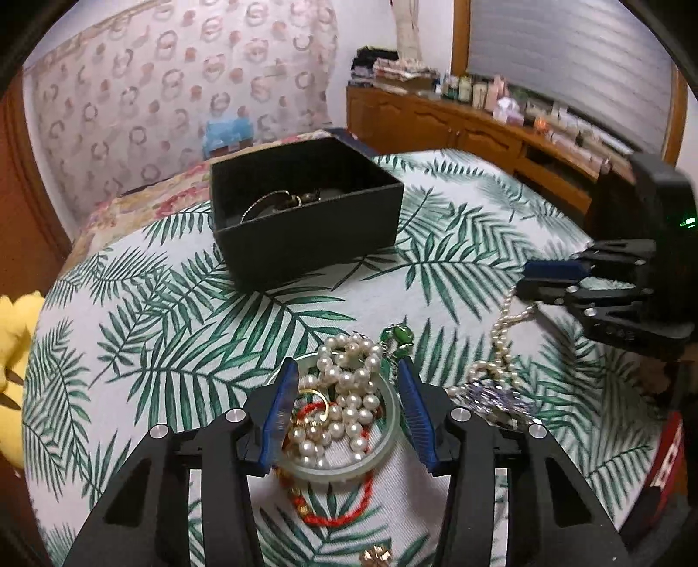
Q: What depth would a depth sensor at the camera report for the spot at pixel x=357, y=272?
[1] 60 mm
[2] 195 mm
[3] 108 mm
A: [2]
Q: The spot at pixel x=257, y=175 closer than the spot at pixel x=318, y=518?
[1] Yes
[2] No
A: [2]
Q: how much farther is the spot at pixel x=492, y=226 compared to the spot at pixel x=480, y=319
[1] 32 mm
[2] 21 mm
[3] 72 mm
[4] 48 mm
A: [3]
